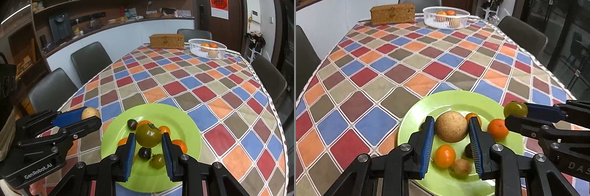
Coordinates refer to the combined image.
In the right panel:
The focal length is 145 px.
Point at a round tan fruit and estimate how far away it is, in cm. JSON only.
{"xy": [451, 126], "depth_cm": 10.9}
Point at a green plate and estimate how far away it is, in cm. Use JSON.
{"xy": [453, 99], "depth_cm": 30.0}
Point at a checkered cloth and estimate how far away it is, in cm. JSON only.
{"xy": [406, 55], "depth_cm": 44.9}
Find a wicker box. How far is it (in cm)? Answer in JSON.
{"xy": [393, 14], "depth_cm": 68.0}
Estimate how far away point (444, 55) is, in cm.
47.5
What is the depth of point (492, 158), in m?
0.073
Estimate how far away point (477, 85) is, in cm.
37.2
